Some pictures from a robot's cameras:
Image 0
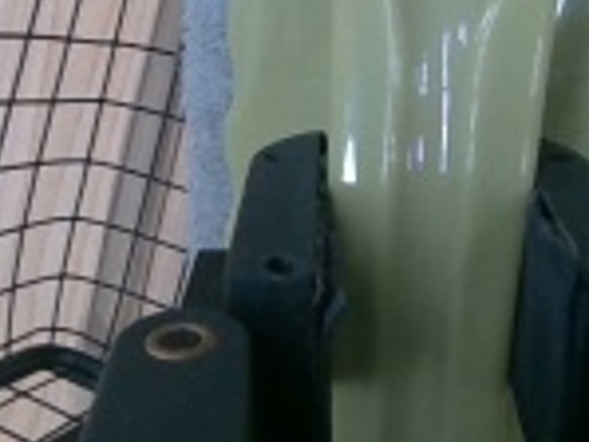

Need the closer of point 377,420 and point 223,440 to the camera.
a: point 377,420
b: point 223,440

b

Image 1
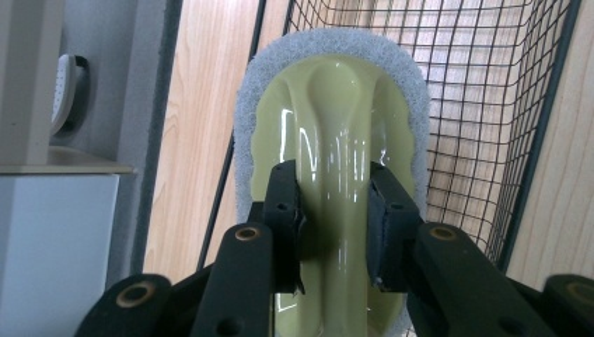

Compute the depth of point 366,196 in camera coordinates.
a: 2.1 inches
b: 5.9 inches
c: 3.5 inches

c

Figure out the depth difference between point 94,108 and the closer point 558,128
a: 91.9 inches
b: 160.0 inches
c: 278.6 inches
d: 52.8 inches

d

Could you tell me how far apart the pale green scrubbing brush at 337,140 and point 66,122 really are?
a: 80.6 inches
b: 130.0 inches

a

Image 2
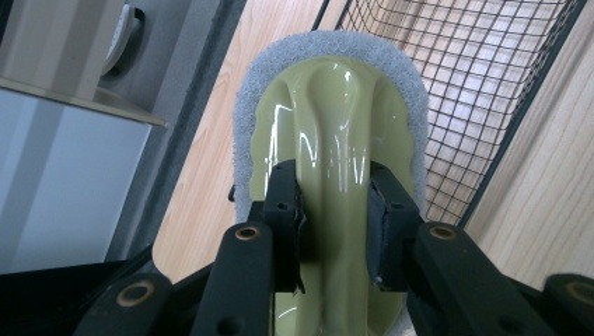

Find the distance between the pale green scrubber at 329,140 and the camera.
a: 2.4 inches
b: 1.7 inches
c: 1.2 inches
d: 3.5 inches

d

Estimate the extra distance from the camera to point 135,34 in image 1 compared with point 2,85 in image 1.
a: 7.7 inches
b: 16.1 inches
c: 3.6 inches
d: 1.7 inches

b

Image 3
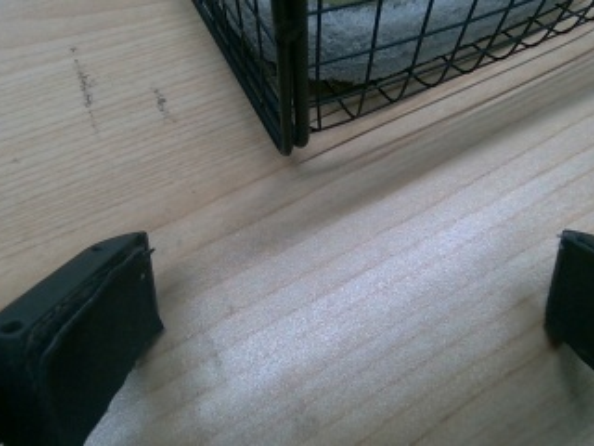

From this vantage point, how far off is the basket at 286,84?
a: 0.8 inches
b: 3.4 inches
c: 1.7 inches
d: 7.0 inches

b

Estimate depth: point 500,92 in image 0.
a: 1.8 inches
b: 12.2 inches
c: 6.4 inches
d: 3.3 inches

d

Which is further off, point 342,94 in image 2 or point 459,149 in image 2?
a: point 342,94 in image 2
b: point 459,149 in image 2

b

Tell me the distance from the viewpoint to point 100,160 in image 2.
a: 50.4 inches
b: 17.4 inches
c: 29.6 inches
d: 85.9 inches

a

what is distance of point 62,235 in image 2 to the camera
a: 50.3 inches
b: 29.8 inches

a

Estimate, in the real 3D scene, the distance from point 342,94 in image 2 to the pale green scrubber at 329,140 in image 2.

0.6 inches

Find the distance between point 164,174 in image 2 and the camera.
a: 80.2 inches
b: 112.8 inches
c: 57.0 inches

c

